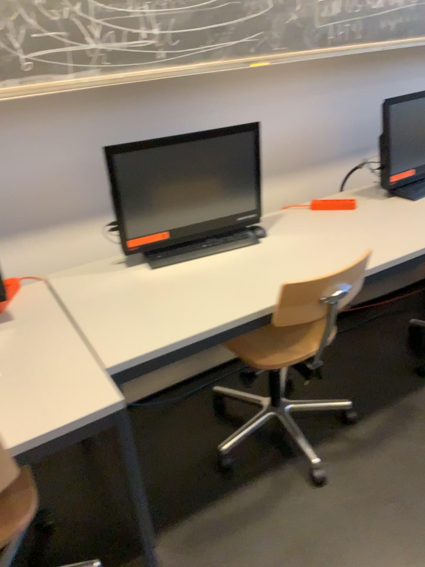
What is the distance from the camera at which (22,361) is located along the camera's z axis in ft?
4.15

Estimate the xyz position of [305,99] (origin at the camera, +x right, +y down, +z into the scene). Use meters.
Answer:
(0.46, -0.86, 2.31)

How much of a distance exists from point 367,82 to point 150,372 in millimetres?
1835

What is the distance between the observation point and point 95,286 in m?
1.62

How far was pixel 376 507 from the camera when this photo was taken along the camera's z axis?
5.20 feet

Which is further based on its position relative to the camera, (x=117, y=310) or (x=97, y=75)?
(x=97, y=75)

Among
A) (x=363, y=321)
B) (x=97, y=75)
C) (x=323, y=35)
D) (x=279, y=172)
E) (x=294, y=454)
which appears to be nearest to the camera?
(x=97, y=75)

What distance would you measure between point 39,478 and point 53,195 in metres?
1.08

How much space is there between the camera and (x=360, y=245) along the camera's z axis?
1733 millimetres

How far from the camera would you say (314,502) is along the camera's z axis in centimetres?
162

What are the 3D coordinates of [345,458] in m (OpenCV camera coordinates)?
(0.50, 0.68, 1.77)

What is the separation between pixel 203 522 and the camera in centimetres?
159

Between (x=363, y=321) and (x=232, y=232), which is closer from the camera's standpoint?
(x=232, y=232)

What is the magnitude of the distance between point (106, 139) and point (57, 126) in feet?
0.63

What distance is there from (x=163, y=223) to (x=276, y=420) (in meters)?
0.93

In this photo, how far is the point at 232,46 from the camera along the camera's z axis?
176cm

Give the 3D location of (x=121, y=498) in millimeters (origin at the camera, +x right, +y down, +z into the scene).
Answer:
(-324, 798, 1712)

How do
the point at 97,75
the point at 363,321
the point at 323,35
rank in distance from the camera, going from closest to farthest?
the point at 97,75, the point at 323,35, the point at 363,321

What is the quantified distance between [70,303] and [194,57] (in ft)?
3.20

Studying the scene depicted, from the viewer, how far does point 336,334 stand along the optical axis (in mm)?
2502

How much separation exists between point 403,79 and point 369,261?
1509 millimetres

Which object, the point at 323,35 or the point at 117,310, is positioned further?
the point at 323,35

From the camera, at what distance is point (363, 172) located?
2527 millimetres
